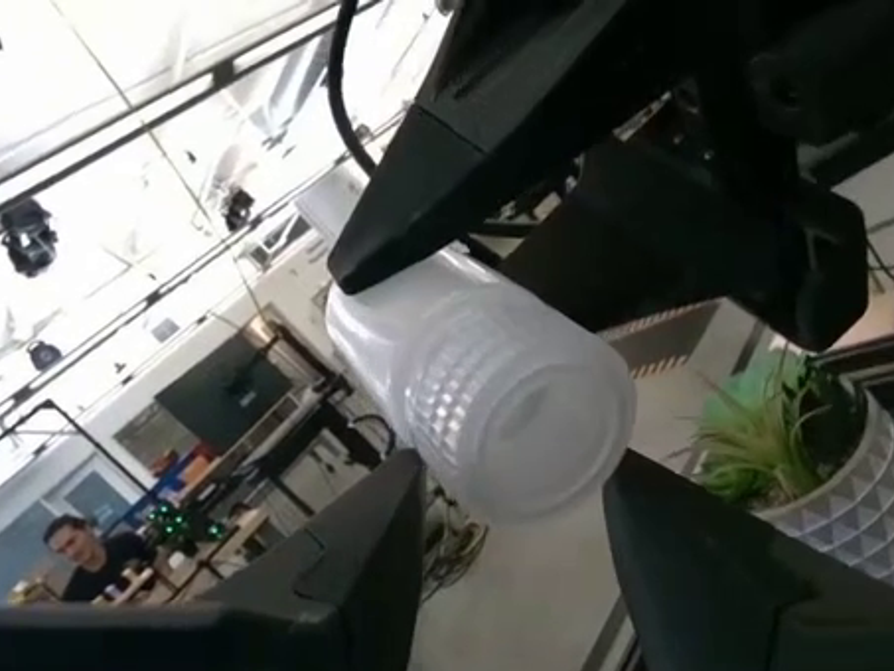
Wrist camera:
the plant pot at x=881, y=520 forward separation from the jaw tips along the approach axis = 22 cm.
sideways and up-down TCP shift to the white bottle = Left by 0 cm; up by 2 cm.
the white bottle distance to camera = 9 cm.
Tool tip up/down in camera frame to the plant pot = Down.
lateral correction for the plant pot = Right by 24 cm.
